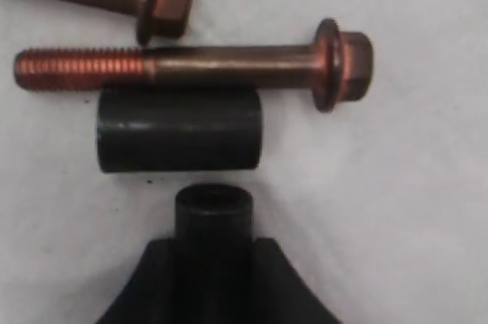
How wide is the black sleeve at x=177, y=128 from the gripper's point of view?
I'd estimate 1.8 cm.
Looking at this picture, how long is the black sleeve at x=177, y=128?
My estimate is 3.5 cm.
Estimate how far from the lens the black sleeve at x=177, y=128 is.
10.2 cm or so.
